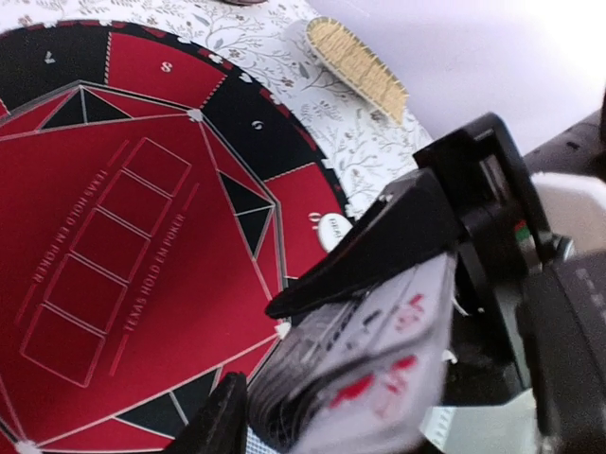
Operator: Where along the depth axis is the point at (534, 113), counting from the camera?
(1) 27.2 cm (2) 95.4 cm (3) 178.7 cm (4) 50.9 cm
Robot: 4
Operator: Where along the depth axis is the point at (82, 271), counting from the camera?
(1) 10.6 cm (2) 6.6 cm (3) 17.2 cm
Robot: 3
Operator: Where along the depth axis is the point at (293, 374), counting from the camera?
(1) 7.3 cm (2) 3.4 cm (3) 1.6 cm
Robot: 1
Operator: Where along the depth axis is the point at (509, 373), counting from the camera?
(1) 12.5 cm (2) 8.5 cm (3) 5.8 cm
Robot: 2
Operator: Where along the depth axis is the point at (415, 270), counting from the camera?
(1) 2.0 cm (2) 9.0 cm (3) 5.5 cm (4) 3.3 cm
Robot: 2
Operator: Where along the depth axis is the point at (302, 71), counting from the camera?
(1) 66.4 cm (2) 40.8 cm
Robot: 2
